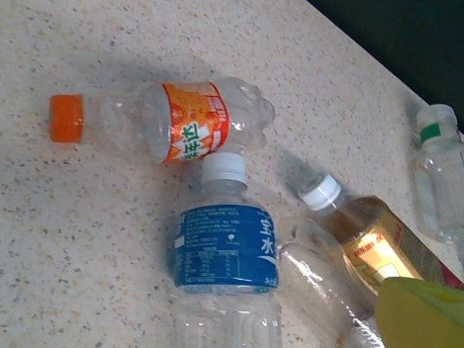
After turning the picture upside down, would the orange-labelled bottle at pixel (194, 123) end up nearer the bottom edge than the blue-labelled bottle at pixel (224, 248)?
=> yes
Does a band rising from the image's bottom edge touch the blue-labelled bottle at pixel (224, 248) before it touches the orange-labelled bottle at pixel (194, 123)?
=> yes
